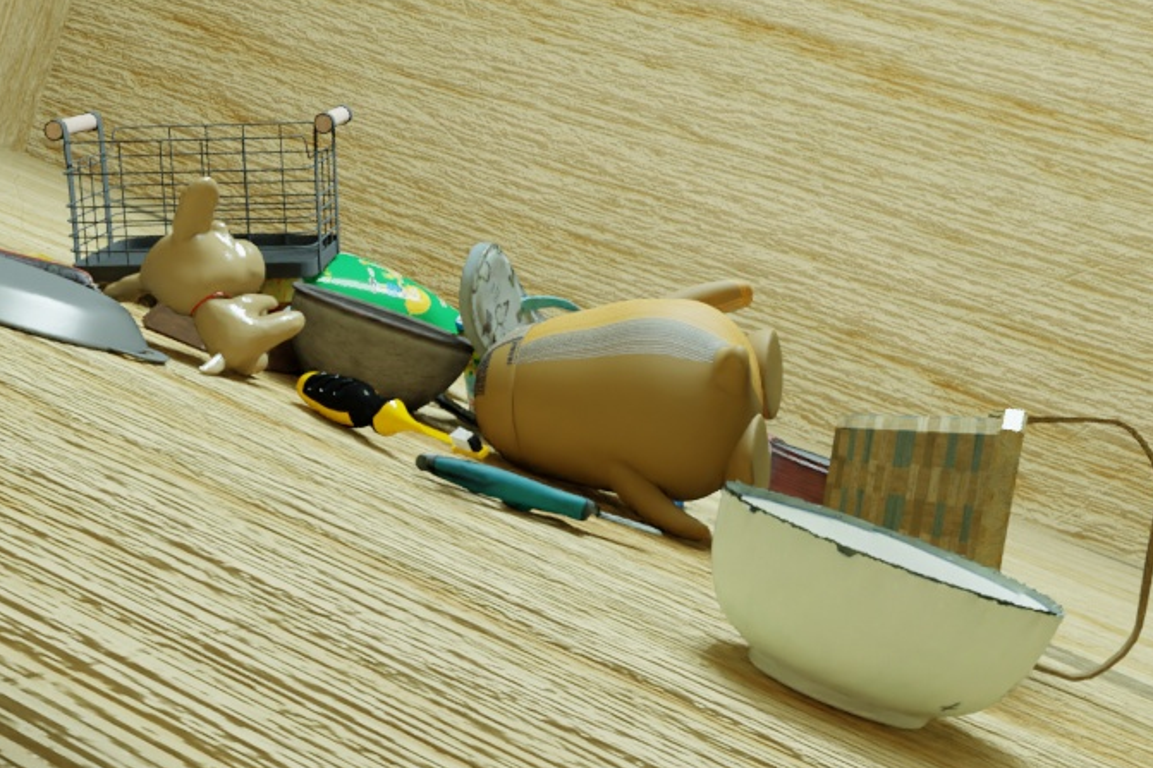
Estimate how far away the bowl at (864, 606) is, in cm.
69.6
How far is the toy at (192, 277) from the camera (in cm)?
106.2
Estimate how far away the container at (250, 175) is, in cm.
135.0
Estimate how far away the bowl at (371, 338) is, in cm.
116.4
